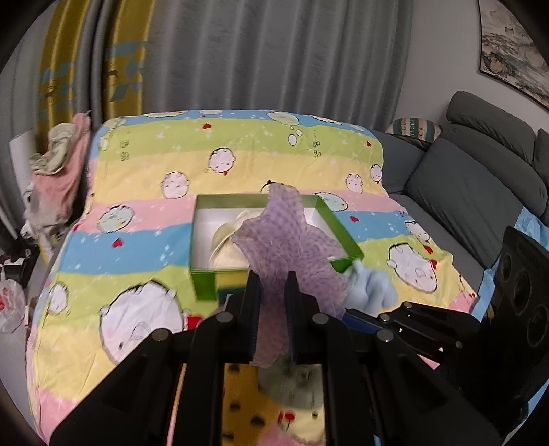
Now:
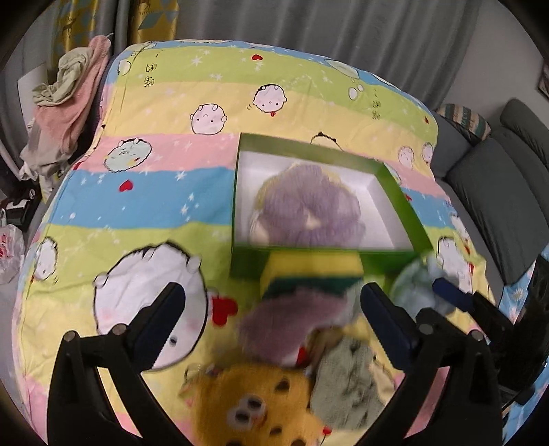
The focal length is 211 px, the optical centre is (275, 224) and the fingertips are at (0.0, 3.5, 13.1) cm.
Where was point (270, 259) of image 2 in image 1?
[216, 280]
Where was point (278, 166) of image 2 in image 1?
[230, 216]
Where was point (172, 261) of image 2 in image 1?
[156, 293]
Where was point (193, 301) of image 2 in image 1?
[172, 319]
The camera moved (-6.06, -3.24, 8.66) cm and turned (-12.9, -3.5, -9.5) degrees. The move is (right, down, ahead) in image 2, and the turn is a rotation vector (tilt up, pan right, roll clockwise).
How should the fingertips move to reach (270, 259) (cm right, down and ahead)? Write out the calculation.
Same point in image 1: (216, 280)
Lens distortion: too large to triangulate
Depth ≈ 18.1 cm
Right of the camera = (x - centre x) × depth / focal length = (270 - 275) × 18.1 / 211 = -0.4 cm
Down from the camera = (y - centre y) × depth / focal length = (259 - 224) × 18.1 / 211 = 3.0 cm
Offset = (right, down, depth) - fingertips = (-0.4, 3.0, 18.1) - (0.0, 3.5, 13.1) = (-0.4, -0.5, 5.0) cm
Between the fingers? no
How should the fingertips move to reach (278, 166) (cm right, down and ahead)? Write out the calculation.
Same point in image 1: (230, 216)
Lens distortion: small
Corrected for the turn = (230, 216) rotated by (12.9, 3.5, 9.5) degrees = (248, 161)
Shift in x = 248 - 278 = -30 px
Pixels from centre = 248 - 275 = -27 px
Depth = (focal length × move right - pixels from centre × move ahead) / shift = (211 × (-6.06) - (-27) × 8.66) / (-30) = (-1278.66 - (-233.82)) / (-30) = -1044.84 / (-30) = 34.8 cm
Right of the camera ≈ 0.6 cm
Down from the camera ≈ -9.8 cm
Offset = (right, down, depth) - fingertips = (0.6, -9.8, 34.8) - (0.0, 3.5, 13.1) = (0.6, -13.3, 21.7) cm
Between the fingers? no
